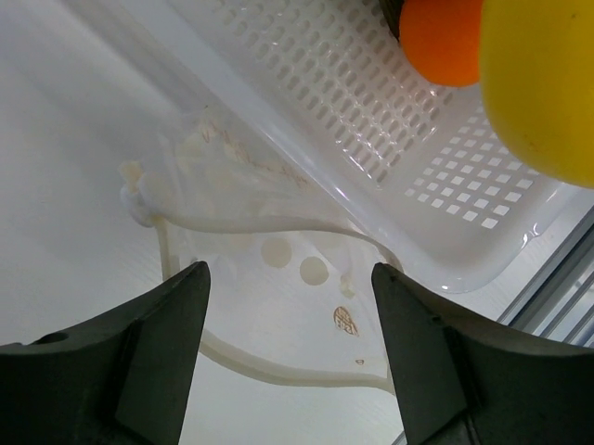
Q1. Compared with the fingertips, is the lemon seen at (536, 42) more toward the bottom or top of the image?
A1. The lemon seen at (536, 42) is closer to the top edge than the fingertips.

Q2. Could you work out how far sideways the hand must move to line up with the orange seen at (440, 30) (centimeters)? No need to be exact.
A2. Roughly 8 cm to the right.

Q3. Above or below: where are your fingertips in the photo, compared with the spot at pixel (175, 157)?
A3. The fingertips appear below the spot at pixel (175, 157) in the photo.

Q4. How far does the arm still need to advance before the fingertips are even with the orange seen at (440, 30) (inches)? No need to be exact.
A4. Close to 6 in.

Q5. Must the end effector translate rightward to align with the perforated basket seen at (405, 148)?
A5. Yes.

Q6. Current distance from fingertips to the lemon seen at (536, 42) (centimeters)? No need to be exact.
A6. Around 11 cm, I'd say.

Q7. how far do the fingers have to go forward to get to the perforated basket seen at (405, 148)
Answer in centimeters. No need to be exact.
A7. 15 cm ahead.

